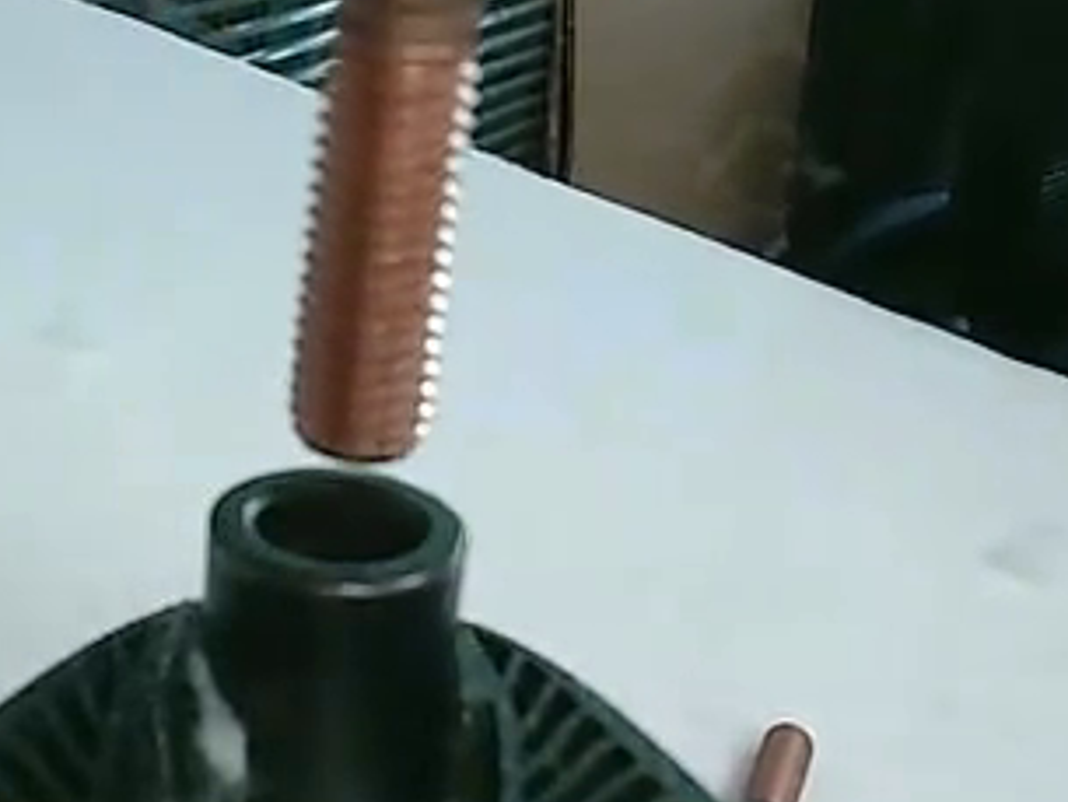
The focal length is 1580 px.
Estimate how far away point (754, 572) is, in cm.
35.7
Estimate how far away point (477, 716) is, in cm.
12.0
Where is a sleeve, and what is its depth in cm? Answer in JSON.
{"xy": [330, 789], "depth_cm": 11.8}
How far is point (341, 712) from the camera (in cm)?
11.7
